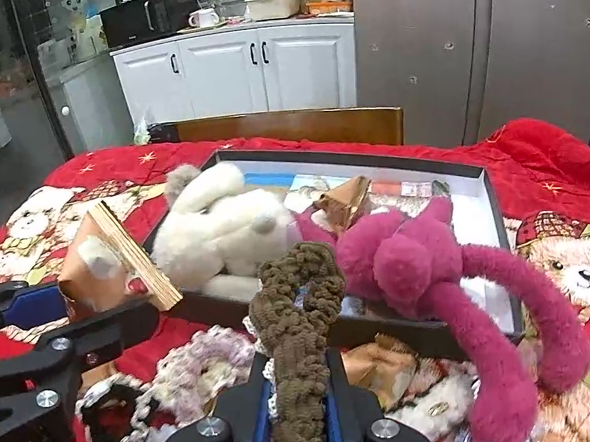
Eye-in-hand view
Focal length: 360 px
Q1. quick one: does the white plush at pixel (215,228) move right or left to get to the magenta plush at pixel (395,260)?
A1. right

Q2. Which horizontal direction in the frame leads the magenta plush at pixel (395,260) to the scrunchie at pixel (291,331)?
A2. left

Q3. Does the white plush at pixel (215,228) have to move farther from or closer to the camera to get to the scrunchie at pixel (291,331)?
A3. closer

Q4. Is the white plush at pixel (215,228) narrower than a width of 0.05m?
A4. no

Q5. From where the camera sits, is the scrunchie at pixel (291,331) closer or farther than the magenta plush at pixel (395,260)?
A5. closer

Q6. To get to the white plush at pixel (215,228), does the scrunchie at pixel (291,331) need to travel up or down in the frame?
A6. up

